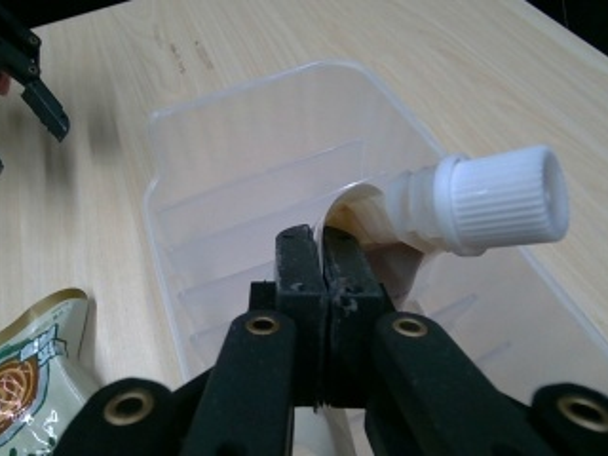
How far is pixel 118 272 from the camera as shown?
0.264 meters

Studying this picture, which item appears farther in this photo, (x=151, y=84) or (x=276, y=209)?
(x=151, y=84)

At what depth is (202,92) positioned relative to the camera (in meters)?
0.360

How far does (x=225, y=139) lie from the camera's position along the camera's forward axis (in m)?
0.239

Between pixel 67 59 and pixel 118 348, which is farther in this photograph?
pixel 67 59

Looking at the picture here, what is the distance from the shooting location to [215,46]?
0.397 meters

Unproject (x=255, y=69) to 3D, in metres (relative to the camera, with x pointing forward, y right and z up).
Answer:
(0.374, -0.045, 0.145)

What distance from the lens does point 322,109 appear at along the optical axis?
246 millimetres

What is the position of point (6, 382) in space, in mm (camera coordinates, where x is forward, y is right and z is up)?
(207, -158, -83)

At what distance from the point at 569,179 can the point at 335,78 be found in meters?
0.184

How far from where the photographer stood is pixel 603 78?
0.354 m

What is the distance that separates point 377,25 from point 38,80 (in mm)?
302

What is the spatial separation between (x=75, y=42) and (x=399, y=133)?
1.243 feet

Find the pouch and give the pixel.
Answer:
(373, 223)

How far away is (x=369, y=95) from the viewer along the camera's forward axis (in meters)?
0.227

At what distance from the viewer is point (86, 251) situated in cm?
27.4

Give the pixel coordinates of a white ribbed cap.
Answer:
(500, 200)

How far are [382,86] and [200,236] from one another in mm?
126

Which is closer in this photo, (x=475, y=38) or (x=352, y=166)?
(x=352, y=166)

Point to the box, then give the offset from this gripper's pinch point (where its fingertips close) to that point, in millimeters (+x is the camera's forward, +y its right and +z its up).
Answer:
[249, 143], offset (135, -33, 58)
